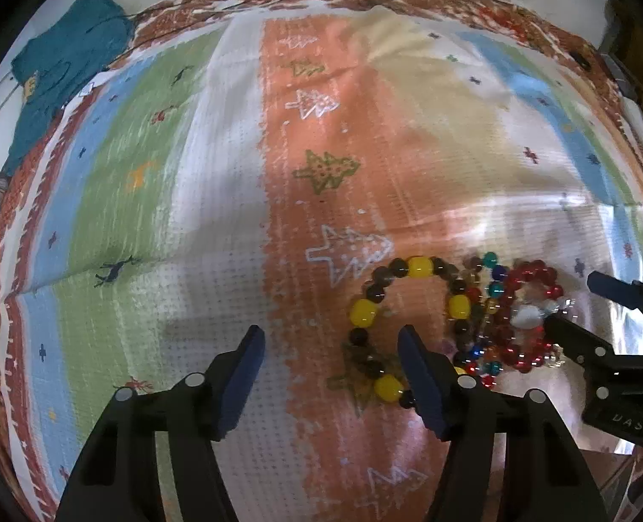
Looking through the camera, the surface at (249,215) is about 5.7 inches away.
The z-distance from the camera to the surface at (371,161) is 6.3 inches.
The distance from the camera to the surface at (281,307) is 5.0 inches.
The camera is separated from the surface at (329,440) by 4.1 inches.
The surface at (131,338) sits 4.5 inches from the camera.
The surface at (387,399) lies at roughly 4.3 inches from the camera.
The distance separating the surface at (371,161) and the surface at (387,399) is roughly 5.6 inches.
